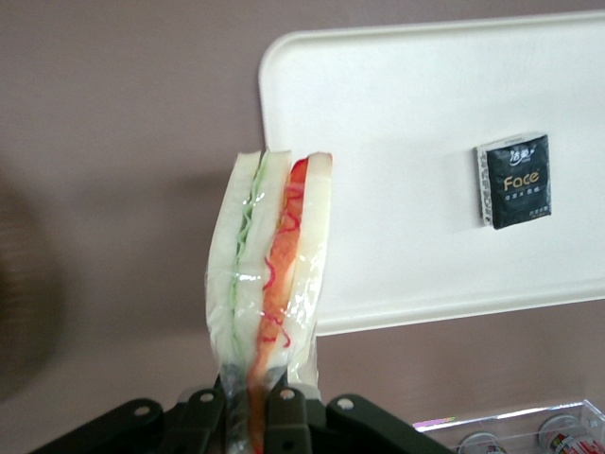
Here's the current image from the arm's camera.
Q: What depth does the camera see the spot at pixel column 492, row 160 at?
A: Around 30.1 cm.
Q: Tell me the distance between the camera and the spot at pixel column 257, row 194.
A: Around 14.6 cm.
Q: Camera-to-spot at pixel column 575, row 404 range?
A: Around 43.2 cm.
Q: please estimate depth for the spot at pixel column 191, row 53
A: Around 28.7 cm.
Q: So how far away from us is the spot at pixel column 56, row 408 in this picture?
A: Around 36.8 cm.
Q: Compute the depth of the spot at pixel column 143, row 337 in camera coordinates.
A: Around 35.5 cm.
